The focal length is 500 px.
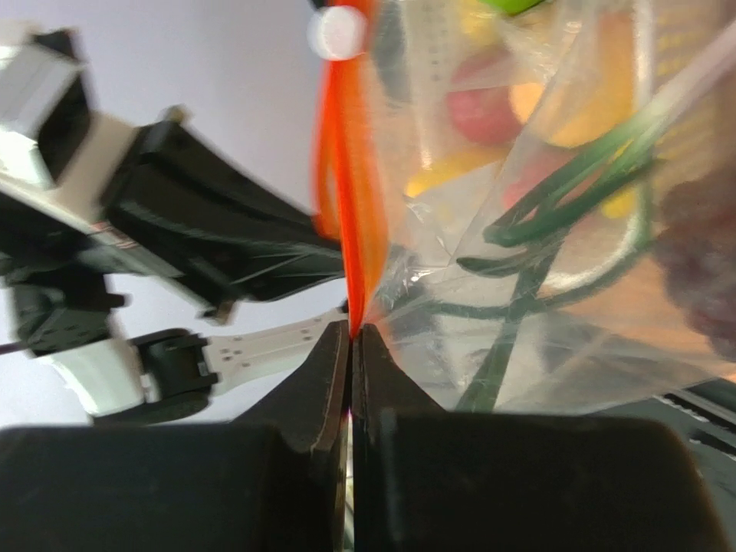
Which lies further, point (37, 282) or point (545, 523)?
point (37, 282)

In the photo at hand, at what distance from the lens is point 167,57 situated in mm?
783

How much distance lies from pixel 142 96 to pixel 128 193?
680 millimetres

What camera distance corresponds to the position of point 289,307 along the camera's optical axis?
3.175 feet

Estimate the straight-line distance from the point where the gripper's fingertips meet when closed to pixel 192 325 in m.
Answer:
0.833

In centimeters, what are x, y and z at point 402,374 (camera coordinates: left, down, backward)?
(-0.7, 2.0, -10.1)

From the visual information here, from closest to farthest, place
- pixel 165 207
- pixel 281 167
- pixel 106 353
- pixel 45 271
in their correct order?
pixel 165 207 < pixel 45 271 < pixel 106 353 < pixel 281 167

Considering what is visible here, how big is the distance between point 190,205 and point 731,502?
1.392 ft

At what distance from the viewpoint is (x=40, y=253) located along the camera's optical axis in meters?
0.263

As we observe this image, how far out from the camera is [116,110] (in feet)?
2.549

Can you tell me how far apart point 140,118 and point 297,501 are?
87.6cm

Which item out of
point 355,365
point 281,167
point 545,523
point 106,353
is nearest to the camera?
point 545,523

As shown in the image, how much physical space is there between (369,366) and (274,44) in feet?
2.815

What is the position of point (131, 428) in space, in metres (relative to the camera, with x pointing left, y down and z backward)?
(0.017, 0.011, -0.034)

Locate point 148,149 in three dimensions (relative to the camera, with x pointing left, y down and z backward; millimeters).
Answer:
(100, -57, -220)

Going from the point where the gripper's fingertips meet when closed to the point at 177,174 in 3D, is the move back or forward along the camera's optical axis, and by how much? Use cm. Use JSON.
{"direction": "forward", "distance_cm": 7.4}

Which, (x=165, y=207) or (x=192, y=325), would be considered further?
(x=192, y=325)

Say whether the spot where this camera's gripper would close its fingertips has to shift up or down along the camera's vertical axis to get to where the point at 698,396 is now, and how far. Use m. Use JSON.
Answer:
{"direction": "down", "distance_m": 0.076}

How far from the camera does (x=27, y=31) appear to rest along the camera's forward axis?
0.185 m

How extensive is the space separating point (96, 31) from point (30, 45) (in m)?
0.690

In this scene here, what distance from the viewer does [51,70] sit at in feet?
0.598

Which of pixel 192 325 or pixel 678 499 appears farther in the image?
pixel 192 325

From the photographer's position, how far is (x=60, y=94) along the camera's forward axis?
18.3 centimetres

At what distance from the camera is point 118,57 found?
758mm

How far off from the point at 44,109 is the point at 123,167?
1.78 inches

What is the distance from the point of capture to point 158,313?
0.875 metres

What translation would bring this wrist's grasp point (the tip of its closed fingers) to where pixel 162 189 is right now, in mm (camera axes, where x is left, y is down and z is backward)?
(86, -55, -69)
